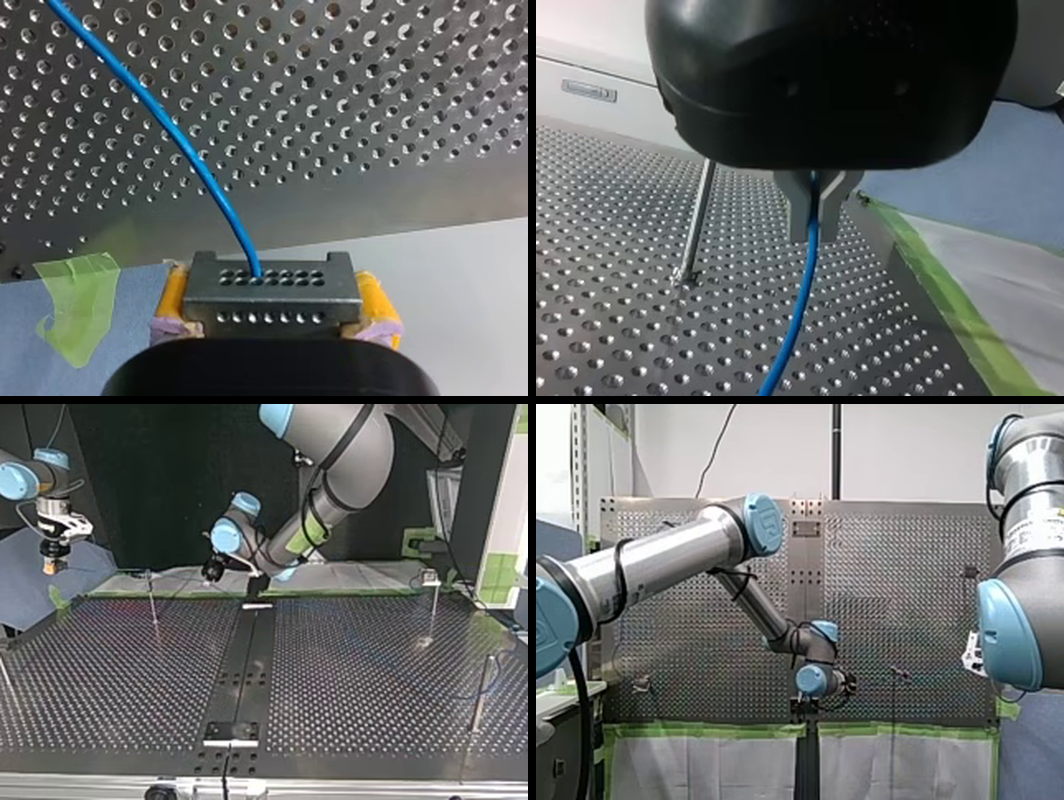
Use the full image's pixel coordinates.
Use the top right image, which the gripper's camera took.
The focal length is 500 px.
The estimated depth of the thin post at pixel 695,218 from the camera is 12.8 inches.
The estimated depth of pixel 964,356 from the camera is 13.4 inches.
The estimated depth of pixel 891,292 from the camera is 16.3 inches.
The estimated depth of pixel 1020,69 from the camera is 46.2 inches.
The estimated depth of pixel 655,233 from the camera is 15.5 inches.
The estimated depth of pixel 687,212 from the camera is 18.3 inches.
